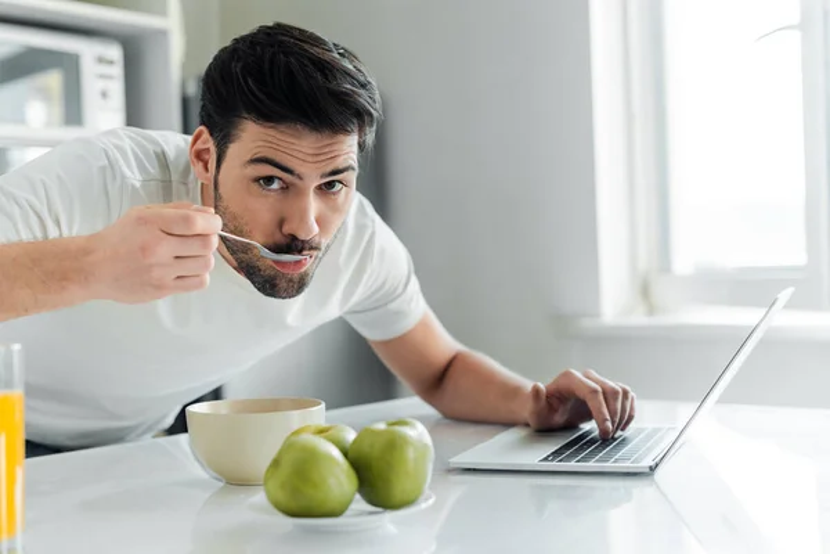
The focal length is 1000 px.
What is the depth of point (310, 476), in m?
0.837
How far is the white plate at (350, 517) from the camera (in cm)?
85.4
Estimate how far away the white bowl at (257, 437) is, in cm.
103.8
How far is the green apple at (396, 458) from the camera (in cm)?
87.1
